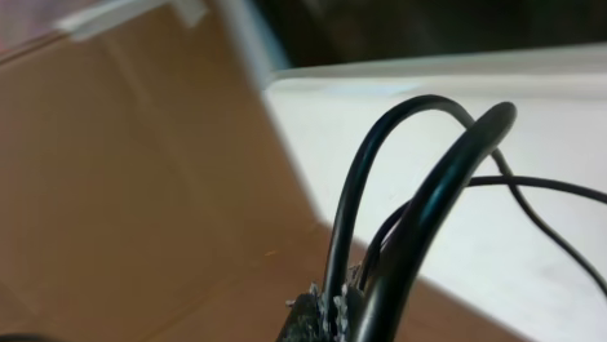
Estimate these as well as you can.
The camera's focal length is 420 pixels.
Tell me if point (598, 164) is nearer to the camera than 210 mm. Return a boolean. False
Estimate depth: point (279, 287). Give it in millimetres. 868
Which has the lower depth value, point (301, 48) or point (404, 337)? point (404, 337)
Quick one: depth of point (158, 217) (millimetres)? 878
Give me the range from the camera to point (13, 203). Give it in millimetres. 769
Need depth of point (497, 185) from the camera. Give it in millimetres. 438
